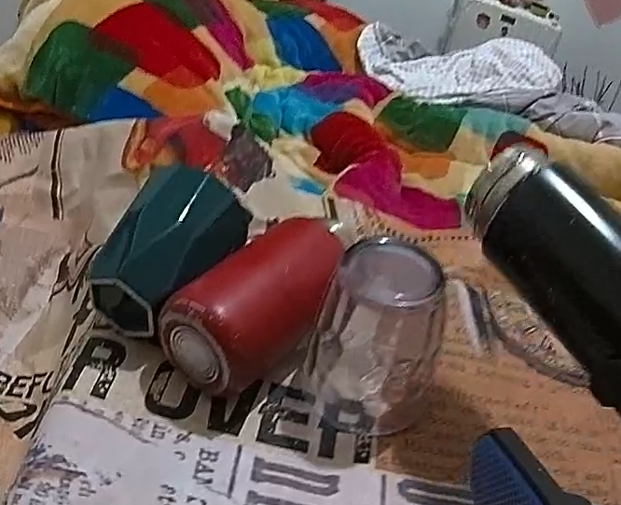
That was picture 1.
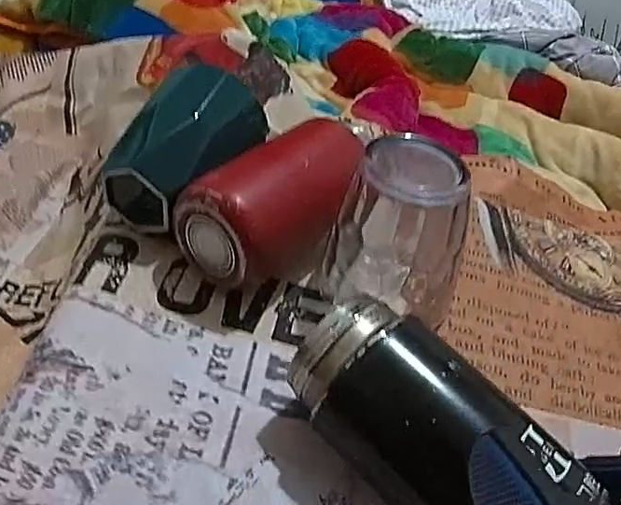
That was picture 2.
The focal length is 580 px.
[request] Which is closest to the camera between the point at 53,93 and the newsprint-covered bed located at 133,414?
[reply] The newsprint-covered bed located at 133,414
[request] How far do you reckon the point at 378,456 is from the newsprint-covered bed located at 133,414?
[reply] About 4.2 in
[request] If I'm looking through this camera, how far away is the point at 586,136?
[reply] About 27.5 in
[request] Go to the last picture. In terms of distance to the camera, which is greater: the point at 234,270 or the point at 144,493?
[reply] The point at 234,270
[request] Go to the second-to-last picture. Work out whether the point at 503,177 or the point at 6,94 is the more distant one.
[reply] The point at 6,94
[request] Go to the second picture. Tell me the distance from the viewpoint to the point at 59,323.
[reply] About 10.2 in
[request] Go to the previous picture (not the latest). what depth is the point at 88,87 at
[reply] About 25.4 in
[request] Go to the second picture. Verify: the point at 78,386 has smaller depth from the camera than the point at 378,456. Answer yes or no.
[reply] No
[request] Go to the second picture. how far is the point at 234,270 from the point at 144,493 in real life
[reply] About 4.4 in
